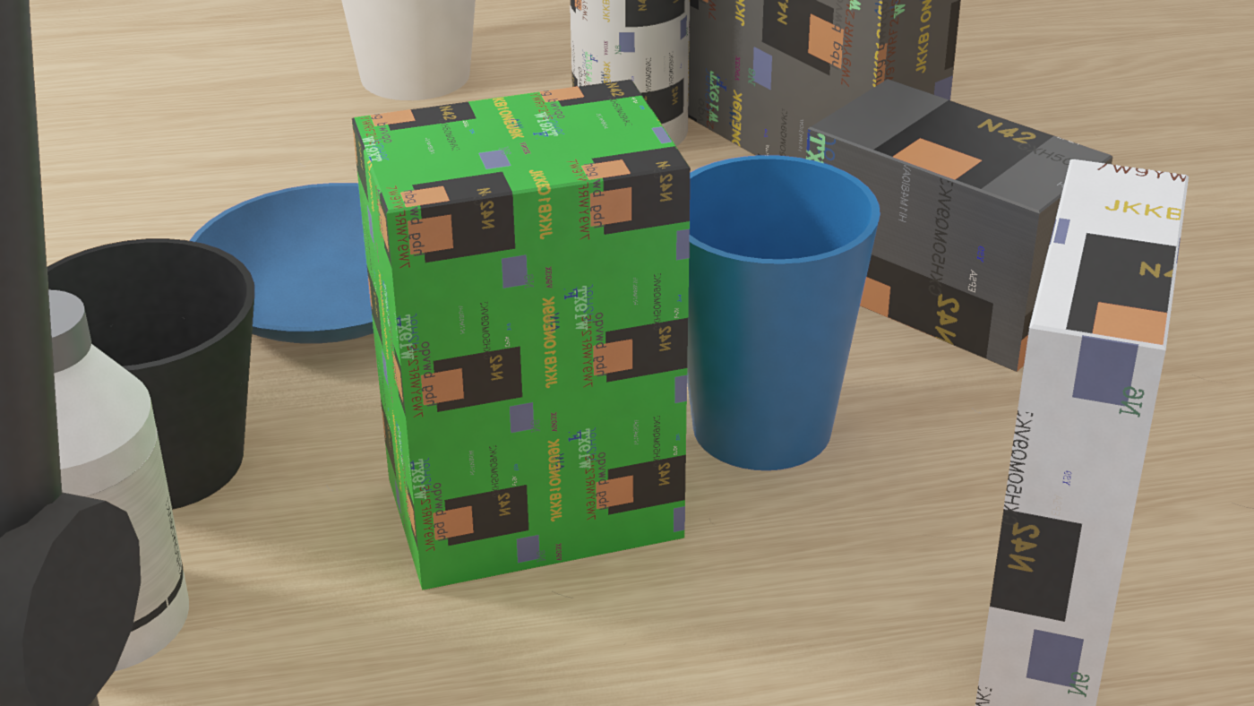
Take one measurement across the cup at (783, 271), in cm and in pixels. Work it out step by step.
Physical size: about 12.2 cm
Endpoints: (780, 469), (785, 156)
Size in pixels = sqrt((785 - 780)^2 + (469 - 156)^2) = 313 px
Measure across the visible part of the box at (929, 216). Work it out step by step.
Physical size: about 9.8 cm
Endpoints: (887, 317), (975, 109)
Size in pixels = sqrt((975 - 887)^2 + (317 - 109)^2) = 226 px
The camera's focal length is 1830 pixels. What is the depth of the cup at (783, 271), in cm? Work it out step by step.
Distance = focal length * physical size / size in pixels = 1830 * 12.2 / 313 = 71.3 cm
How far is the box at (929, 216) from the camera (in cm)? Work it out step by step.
Distance = focal length * physical size / size in pixels = 1830 * 9.8 / 226 = 79.4 cm
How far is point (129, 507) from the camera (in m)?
0.601
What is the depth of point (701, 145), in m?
0.939
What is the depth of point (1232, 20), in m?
1.060
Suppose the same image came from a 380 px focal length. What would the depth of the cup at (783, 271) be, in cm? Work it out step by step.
Distance = focal length * physical size / size in pixels = 380 * 12.2 / 313 = 14.8 cm
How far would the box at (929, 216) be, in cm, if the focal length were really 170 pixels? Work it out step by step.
Distance = focal length * physical size / size in pixels = 170 * 9.8 / 226 = 7.4 cm
